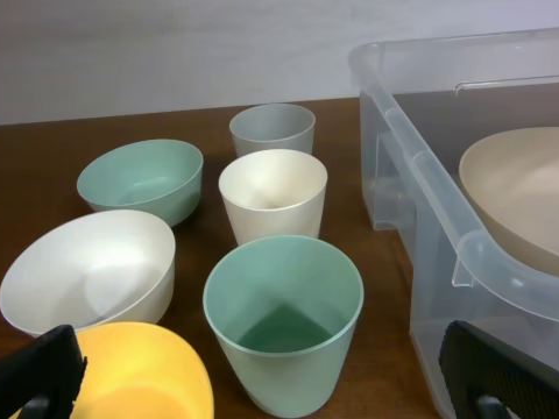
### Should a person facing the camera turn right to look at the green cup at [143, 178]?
Yes.

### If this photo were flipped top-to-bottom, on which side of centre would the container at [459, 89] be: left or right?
Right.

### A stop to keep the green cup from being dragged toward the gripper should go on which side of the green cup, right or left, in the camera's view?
Right.

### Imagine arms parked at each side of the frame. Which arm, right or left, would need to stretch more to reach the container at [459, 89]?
Left.

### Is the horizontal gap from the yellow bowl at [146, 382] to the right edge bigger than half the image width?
Yes.

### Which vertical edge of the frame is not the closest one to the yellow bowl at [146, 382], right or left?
Right.

